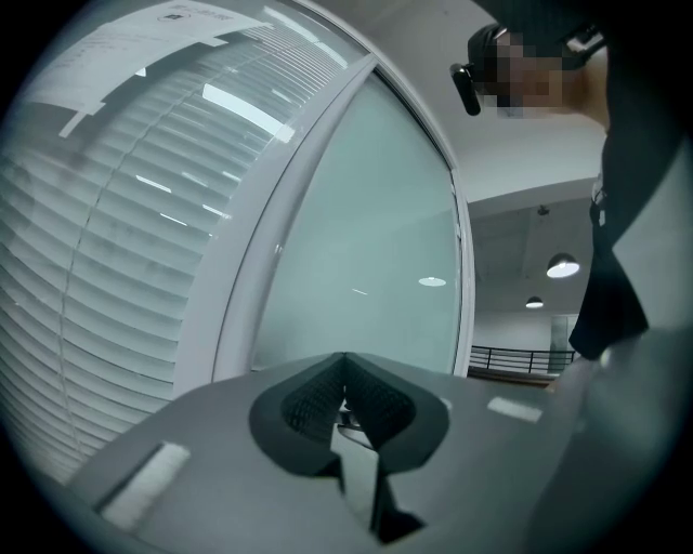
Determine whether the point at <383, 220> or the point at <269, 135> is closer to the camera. point at <269, 135>
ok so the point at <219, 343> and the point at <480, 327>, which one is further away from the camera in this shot point at <480, 327>
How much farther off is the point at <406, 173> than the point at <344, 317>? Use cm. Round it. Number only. 19
